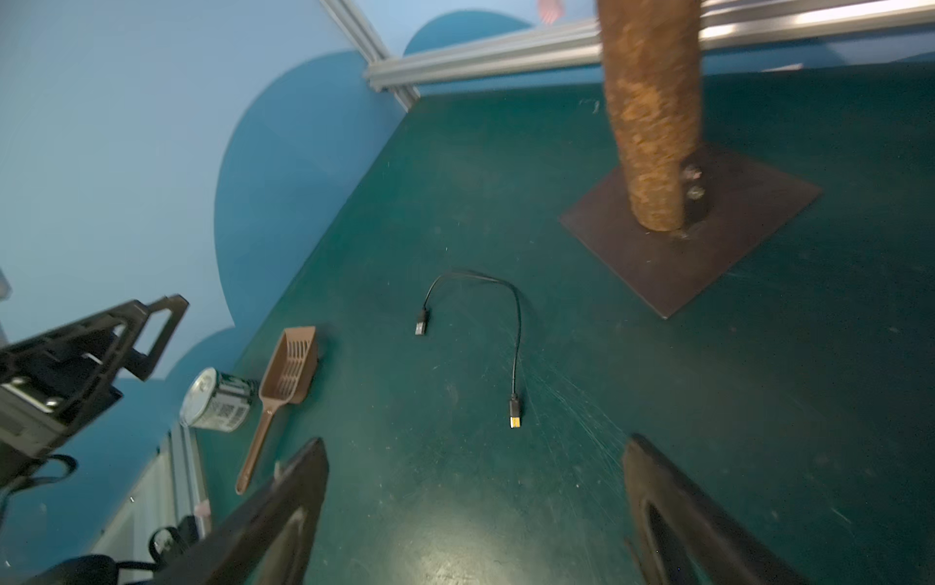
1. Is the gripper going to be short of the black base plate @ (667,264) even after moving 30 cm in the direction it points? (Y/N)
N
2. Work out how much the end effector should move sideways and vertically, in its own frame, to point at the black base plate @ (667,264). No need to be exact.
right by 17 cm and down by 3 cm
